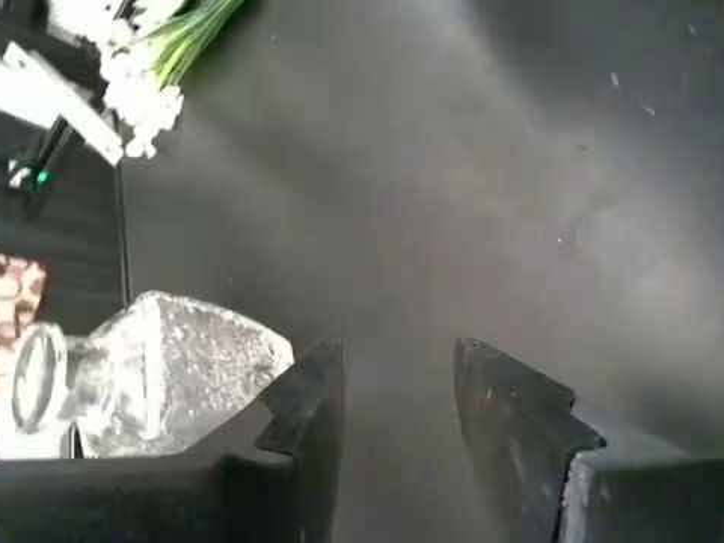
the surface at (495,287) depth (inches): 8
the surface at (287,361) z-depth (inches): 11
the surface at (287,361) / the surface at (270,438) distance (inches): 9
